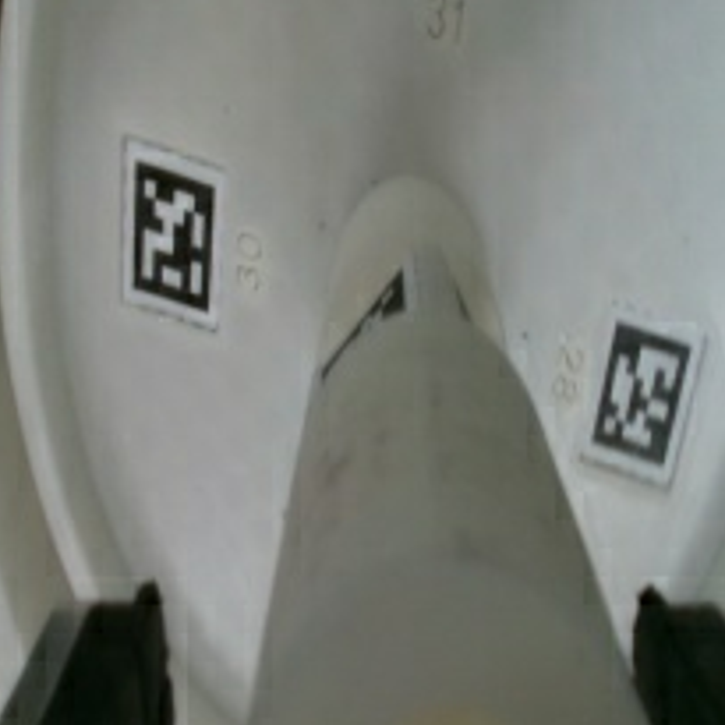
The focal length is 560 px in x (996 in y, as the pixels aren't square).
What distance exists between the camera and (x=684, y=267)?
142mm

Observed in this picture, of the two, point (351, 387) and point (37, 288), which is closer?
point (351, 387)

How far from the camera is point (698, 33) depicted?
130 millimetres

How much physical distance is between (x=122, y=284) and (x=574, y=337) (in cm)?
12.2

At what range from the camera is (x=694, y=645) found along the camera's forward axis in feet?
0.242

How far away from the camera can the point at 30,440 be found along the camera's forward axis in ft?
0.484

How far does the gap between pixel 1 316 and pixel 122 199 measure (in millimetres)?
33

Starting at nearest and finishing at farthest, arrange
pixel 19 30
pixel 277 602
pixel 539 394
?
1. pixel 277 602
2. pixel 19 30
3. pixel 539 394

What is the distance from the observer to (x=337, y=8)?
0.439 feet

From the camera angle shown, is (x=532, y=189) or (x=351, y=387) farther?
(x=532, y=189)

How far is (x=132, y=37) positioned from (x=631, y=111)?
122 mm

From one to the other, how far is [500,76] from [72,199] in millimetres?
111

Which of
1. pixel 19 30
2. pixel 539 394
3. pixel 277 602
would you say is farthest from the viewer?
pixel 539 394

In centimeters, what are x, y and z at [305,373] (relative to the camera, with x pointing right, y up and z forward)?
(-1.6, -0.2, 15.5)

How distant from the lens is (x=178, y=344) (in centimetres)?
15.5

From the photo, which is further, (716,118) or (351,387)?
(716,118)

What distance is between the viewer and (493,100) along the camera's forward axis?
13.6 centimetres

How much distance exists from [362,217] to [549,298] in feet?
0.167

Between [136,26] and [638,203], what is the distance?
127 millimetres

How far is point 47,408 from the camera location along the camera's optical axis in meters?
0.149

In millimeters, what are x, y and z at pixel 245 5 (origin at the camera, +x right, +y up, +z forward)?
(-28, 49, 135)

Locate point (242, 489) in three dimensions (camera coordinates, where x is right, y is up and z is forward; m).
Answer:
(-0.035, -0.021, 0.164)

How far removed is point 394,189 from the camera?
138 mm
